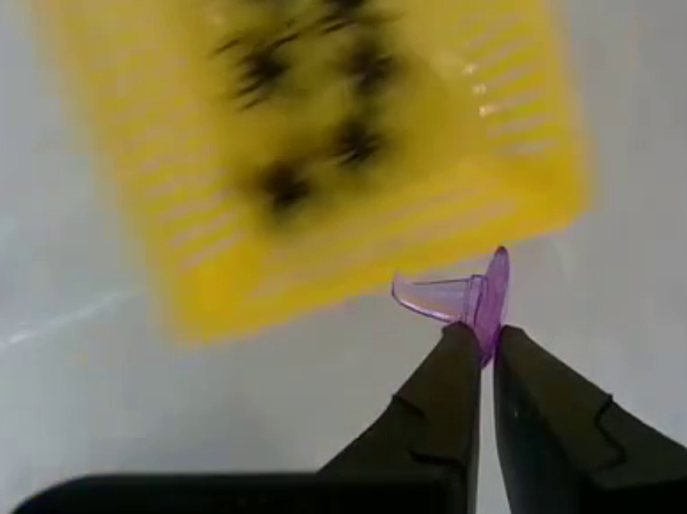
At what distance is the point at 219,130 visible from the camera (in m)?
0.196

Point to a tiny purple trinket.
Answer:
[474,296]

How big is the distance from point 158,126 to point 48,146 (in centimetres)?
3.8

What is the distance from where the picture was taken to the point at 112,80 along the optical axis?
0.652 feet

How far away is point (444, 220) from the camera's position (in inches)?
7.71

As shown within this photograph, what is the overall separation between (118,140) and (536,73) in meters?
0.142

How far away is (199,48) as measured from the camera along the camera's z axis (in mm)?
192

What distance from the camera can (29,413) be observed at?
8.91 inches

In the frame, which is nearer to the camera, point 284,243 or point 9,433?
point 284,243

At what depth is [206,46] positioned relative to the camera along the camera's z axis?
0.628 ft

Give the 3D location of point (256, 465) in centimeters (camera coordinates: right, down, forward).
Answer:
(-3.2, 7.8, 22.4)

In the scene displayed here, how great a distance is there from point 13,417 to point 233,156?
0.412 ft

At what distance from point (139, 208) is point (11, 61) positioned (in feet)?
0.198

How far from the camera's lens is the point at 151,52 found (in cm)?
19.4

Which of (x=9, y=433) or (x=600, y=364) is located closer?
(x=600, y=364)

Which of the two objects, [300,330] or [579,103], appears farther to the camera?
[300,330]

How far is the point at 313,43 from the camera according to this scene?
0.619 feet

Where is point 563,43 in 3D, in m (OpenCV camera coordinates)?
(0.075, -0.073, 0.186)
